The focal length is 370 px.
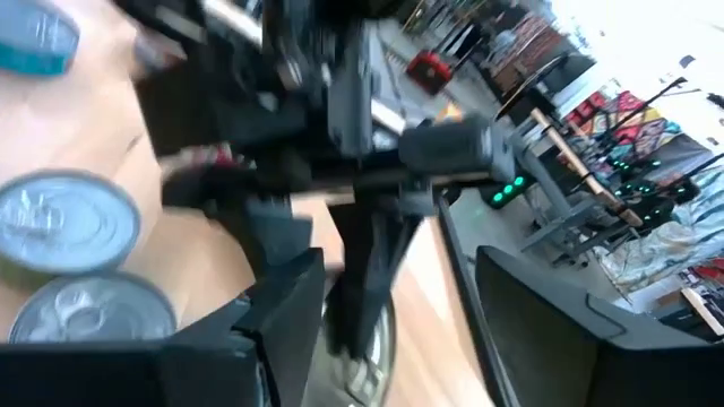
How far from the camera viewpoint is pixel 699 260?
146.86 inches

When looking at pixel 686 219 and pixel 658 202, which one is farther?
pixel 686 219

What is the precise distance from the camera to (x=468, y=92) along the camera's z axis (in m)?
4.830

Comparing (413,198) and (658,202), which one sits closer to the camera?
(413,198)

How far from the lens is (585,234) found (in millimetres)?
3459

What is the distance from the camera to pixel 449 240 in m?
0.647

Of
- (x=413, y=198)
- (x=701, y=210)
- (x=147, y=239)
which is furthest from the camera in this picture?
(x=701, y=210)

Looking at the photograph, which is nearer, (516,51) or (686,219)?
(686,219)

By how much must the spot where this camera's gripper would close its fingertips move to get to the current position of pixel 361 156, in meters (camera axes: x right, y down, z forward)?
(-0.009, -0.039, 0.053)

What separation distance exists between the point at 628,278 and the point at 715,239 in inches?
33.24

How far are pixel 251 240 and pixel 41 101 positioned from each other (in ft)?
1.024

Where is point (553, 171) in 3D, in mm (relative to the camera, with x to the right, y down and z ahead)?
(1849, -292, 3449)

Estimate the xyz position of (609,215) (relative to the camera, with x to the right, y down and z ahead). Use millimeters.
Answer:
(2188, 113, 3171)

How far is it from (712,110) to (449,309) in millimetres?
4664

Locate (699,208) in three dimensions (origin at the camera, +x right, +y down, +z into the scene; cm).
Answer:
(350.2, 6.5, 372.8)

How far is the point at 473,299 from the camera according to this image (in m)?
0.558

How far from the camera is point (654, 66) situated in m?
4.029

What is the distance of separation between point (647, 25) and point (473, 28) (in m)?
1.880

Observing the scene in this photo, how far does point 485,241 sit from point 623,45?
10.294ft

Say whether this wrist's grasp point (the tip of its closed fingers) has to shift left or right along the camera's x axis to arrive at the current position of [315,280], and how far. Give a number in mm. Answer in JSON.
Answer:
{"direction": "left", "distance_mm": 21}

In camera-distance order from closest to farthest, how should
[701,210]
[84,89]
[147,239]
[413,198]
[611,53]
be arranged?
[413,198] < [147,239] < [84,89] < [701,210] < [611,53]

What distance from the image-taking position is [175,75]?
0.127 m

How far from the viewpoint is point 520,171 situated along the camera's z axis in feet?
11.525

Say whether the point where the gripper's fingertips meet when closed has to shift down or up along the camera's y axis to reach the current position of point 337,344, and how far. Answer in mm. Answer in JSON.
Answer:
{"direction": "down", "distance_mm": 53}

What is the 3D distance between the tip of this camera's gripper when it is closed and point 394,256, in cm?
7.7

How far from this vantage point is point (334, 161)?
0.551ft

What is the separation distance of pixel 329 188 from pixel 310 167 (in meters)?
0.013
